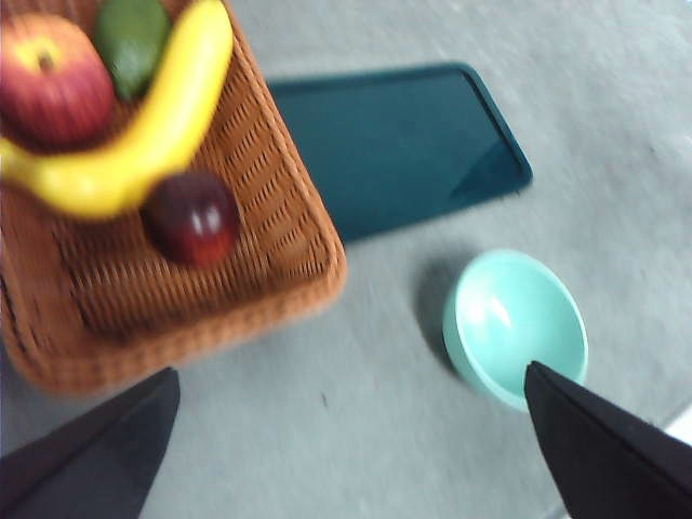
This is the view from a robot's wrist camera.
Camera distance of the spot at pixel (96,289)? 32.3 centimetres.
Which is the far one, the spot at pixel (354,238) or the plum at (191,218)? The spot at pixel (354,238).
Which is at less depth: the wicker basket at (271,231) or the spot at pixel (36,75)? The spot at pixel (36,75).
From the camera's viewpoint, is the banana at (142,119) closer in than the spot at pixel (47,427)? Write 1 for yes and 0 for no. 0
Tell me how far into the scene the spot at pixel (528,342) sits, measured from the camera. 42.9 centimetres.
I want to know how far the spot at pixel (94,279) is from the camera. 32.5 centimetres.
What's the distance between the banana at (142,119) and the wicker basket at (271,231)? 11.5 centimetres.
